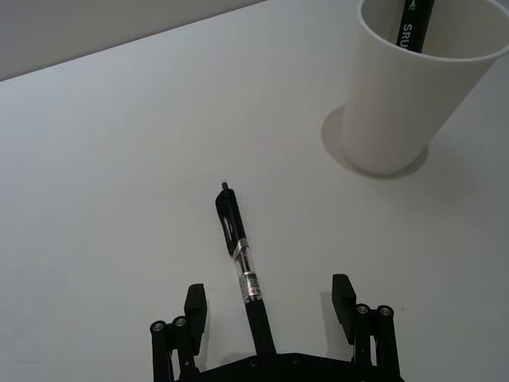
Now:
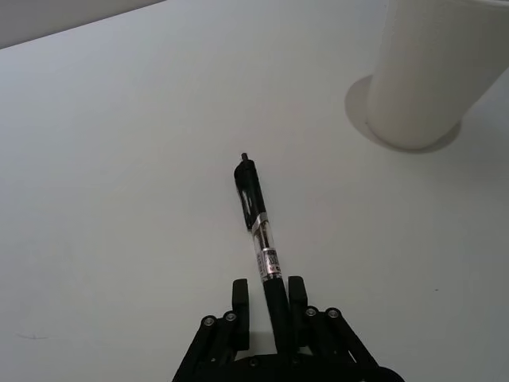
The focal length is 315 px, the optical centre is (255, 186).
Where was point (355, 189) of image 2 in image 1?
[330, 214]
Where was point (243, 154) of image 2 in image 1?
[224, 184]
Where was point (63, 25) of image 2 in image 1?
[58, 57]
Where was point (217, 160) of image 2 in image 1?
[201, 187]
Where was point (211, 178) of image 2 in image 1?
[196, 204]
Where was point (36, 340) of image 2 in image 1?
[25, 362]
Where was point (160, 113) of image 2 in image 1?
[148, 142]
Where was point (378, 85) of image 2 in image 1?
[349, 118]
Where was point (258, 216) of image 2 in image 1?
[239, 241]
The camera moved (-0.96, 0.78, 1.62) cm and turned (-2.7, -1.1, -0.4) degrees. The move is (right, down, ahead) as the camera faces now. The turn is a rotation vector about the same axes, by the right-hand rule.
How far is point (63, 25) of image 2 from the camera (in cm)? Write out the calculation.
Match in image 1: (58, 57)
Lens distortion: small
With the camera's turn undone = (58, 57) rotated by (2.7, 1.1, 0.4) degrees = (63, 40)
Shift in y = 40 - 25 = 15 px
Pixels from centre = 40 - 186 = -146 px
Depth = (focal length × move down - pixels from centre × move ahead) / shift = (315 × 0.78 - (-146) × 1.62) / 15 = (245.7 - (-236.52)) / 15 = 482.22 / 15 = 32.1 cm
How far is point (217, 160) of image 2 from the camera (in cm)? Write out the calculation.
Match in image 1: (201, 187)
Lens distortion: small
With the camera's turn undone = (201, 187) rotated by (2.7, 1.1, 0.4) degrees = (207, 172)
Shift in y = 172 - 160 = 12 px
Pixels from centre = 172 - 186 = -14 px
Depth = (focal length × move down - pixels from centre × move ahead) / shift = (315 × 0.78 - (-14) × 1.62) / 12 = (245.7 - (-22.68)) / 12 = 268.38 / 12 = 22.4 cm
